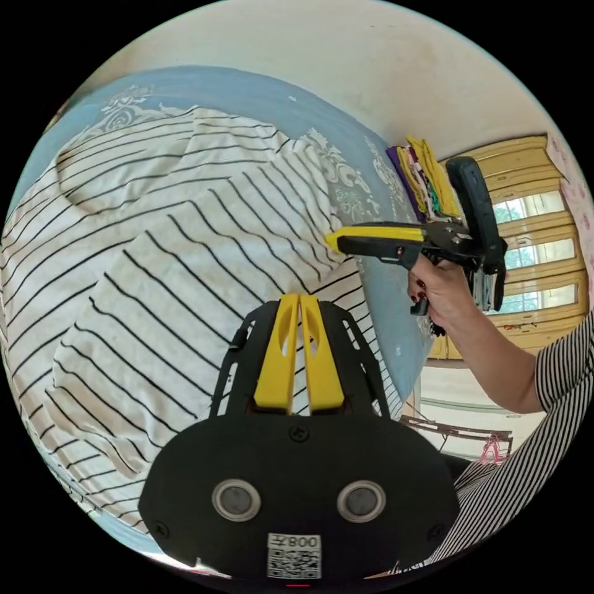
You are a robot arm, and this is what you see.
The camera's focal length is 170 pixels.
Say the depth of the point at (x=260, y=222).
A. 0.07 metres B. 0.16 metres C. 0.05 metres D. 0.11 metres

B. 0.16 metres

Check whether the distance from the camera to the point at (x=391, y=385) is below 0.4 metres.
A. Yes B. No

A. Yes

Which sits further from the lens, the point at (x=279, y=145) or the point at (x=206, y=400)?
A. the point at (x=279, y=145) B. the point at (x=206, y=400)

A. the point at (x=279, y=145)

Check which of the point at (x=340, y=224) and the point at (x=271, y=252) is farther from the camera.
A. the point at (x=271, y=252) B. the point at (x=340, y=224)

B. the point at (x=340, y=224)

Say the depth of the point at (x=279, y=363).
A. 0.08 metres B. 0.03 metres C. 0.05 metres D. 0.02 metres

A. 0.08 metres

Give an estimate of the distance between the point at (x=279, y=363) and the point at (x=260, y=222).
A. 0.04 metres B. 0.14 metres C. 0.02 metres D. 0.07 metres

B. 0.14 metres

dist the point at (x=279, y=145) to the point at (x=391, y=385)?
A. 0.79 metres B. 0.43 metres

B. 0.43 metres

